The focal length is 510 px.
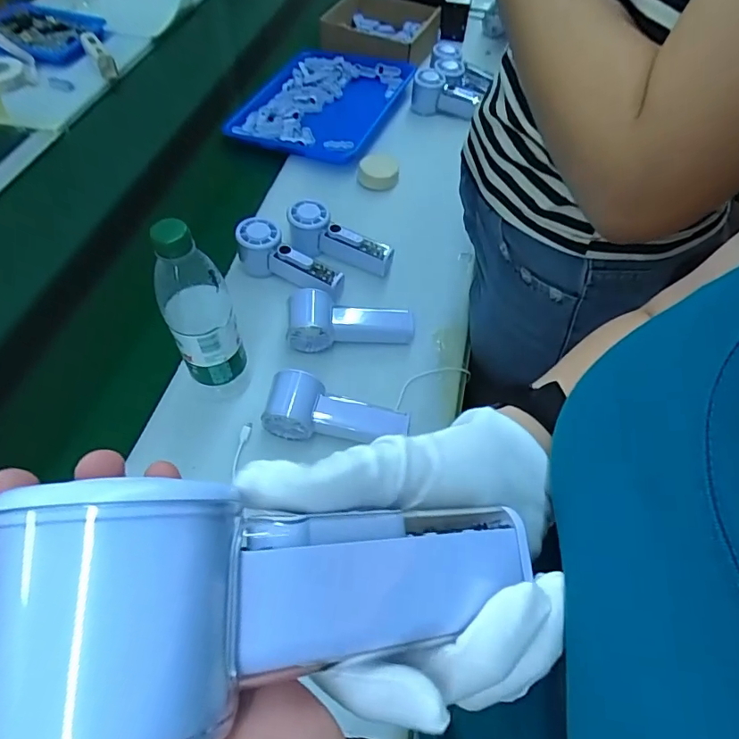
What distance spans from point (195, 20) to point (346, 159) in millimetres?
763

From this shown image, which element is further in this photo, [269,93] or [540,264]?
[269,93]

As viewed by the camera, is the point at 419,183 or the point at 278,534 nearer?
the point at 278,534

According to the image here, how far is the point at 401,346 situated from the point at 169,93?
1178mm

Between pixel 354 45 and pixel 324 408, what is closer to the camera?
pixel 324 408

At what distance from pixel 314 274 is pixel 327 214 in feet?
0.32

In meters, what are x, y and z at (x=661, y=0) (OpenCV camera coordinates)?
(0.181, -0.228, 0.315)

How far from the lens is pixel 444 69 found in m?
0.94

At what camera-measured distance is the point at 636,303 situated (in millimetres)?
446

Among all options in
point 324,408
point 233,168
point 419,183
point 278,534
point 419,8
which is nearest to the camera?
point 278,534

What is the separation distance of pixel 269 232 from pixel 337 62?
57.7 cm

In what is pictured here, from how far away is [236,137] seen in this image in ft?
2.92

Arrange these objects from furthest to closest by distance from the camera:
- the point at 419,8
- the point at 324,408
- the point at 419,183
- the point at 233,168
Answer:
the point at 419,8, the point at 233,168, the point at 419,183, the point at 324,408

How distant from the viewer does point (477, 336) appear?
61.0cm

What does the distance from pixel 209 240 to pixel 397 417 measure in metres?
0.75

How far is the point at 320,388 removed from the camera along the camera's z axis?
54.6cm

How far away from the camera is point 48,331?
110.8cm

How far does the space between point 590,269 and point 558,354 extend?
0.09m

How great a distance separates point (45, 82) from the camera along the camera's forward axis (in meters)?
0.95

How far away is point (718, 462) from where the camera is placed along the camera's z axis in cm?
13.0

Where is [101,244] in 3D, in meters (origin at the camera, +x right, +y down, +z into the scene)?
(-0.579, -0.269, 1.099)

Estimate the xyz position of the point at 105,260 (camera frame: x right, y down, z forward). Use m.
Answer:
(-0.579, -0.240, 1.118)

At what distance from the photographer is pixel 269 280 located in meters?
0.69
